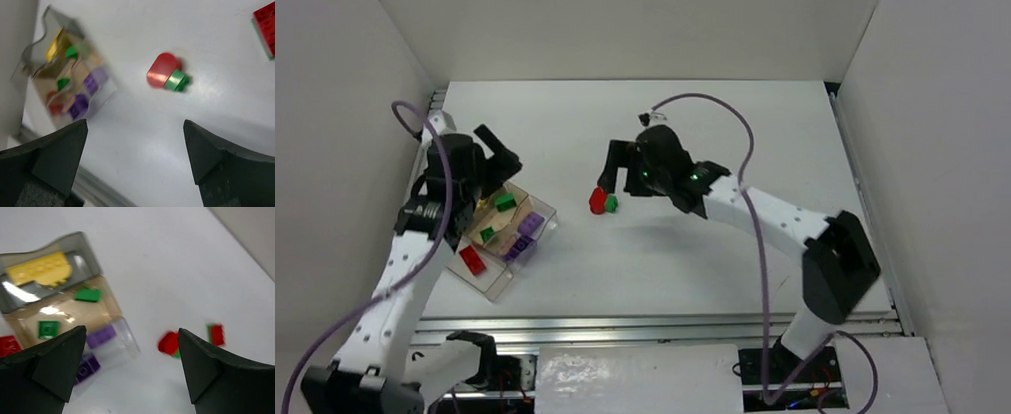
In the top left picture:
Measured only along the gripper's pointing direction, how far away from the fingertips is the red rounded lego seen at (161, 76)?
Approx. 13.0 cm.
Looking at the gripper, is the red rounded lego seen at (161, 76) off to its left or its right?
Right.
